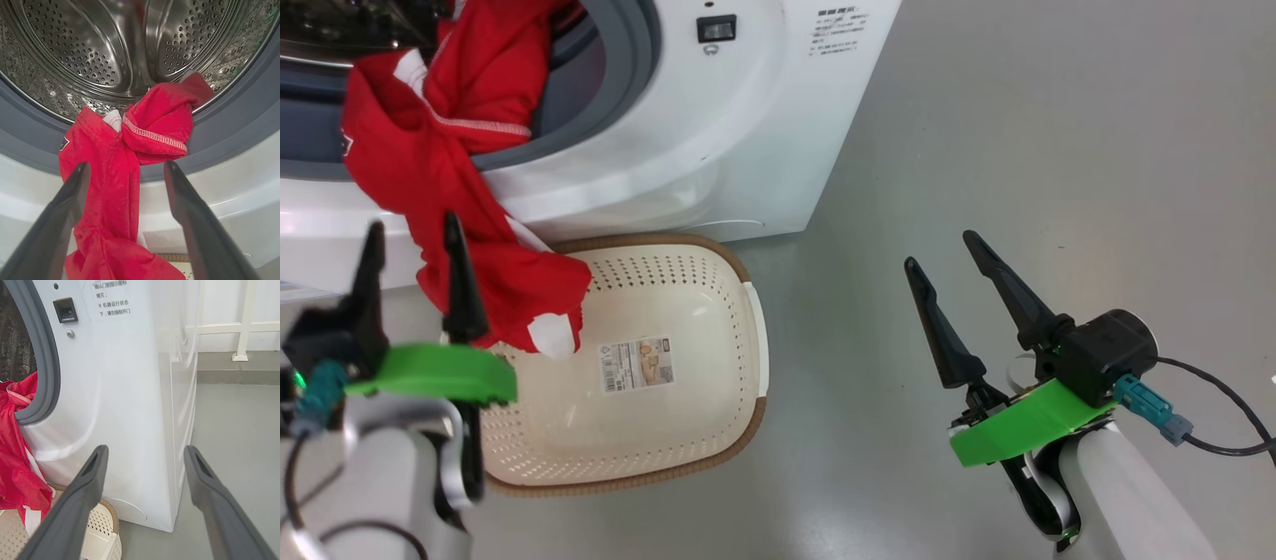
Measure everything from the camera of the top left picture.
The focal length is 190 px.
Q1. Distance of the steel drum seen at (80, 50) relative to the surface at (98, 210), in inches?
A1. 14.8 in or so.

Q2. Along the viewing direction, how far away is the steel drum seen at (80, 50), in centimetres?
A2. Looks like 42.2 cm.

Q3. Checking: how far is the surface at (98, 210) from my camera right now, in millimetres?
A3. Approximately 191 mm.

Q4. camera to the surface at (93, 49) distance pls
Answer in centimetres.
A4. 42.9 cm from the camera.

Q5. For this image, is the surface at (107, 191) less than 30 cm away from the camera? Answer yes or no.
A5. yes

